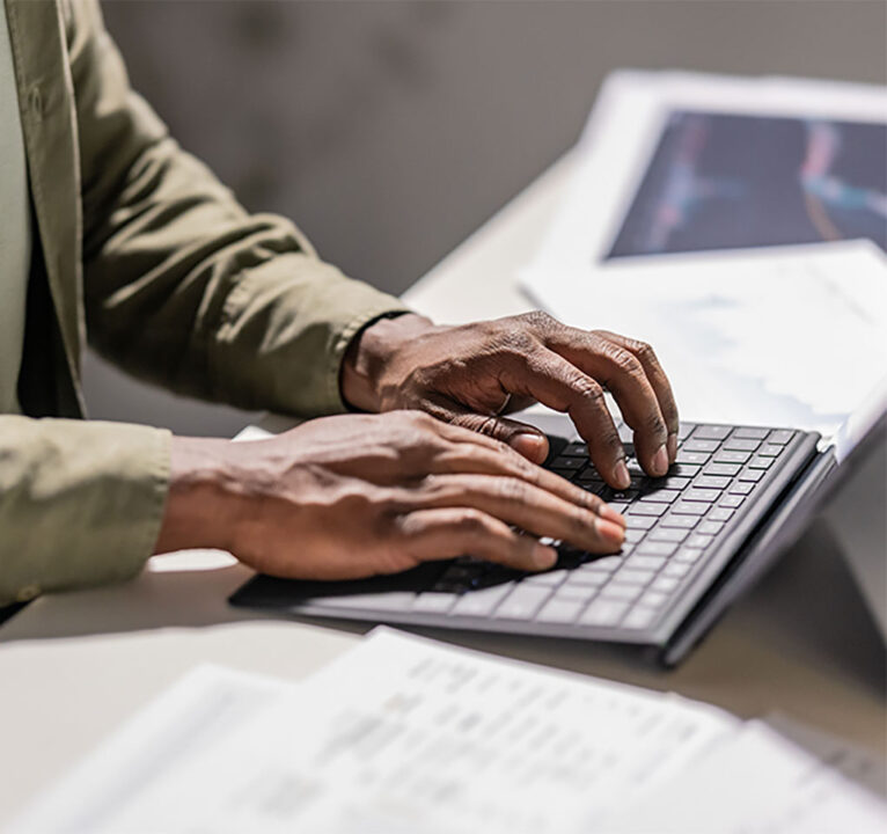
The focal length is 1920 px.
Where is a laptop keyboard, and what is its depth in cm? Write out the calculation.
Position in the image: (647, 549)
Endpoints: (418, 612), (797, 434)
Size in the image = sqrt((797 - 418)^2 + (612 - 434)^2) = 419 px
True size ≈ 20.0 cm
Depth = focal length * true size / size in the image = 1920 * 20.0 / 419 = 91.6 cm
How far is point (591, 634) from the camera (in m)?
0.859
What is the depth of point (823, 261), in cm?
132.7
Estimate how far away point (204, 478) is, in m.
0.942
